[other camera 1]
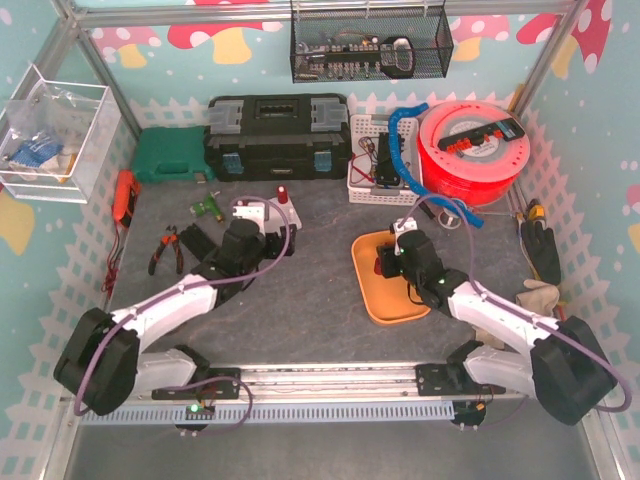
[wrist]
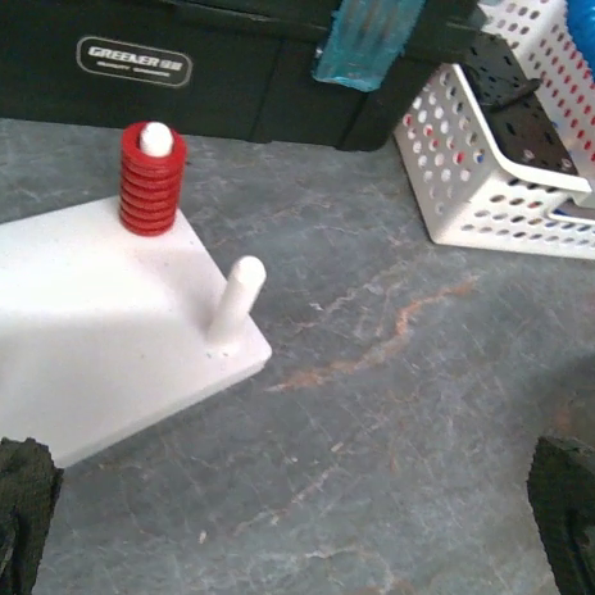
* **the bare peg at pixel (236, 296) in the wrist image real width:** 1.4 cm
